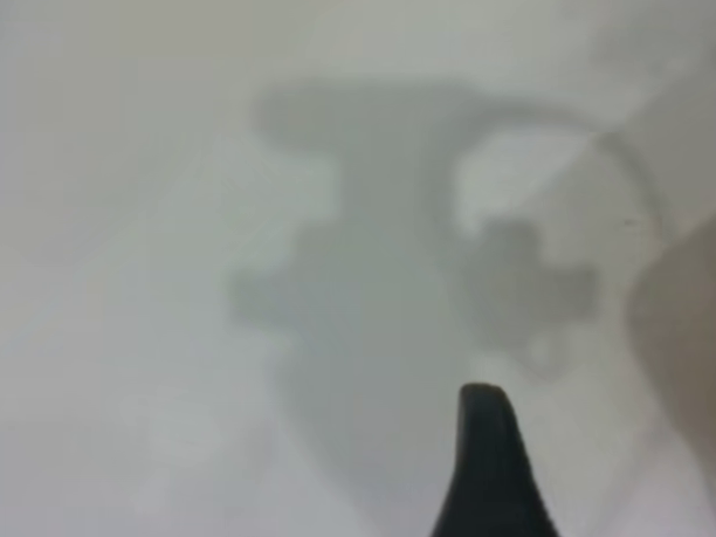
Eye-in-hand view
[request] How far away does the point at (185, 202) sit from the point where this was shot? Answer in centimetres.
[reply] approximately 32.1 cm
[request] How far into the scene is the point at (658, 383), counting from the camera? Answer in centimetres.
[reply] approximately 32.5 cm
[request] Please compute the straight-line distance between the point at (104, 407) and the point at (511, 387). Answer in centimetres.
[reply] approximately 18.8 cm
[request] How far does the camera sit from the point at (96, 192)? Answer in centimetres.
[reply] approximately 32.2 cm
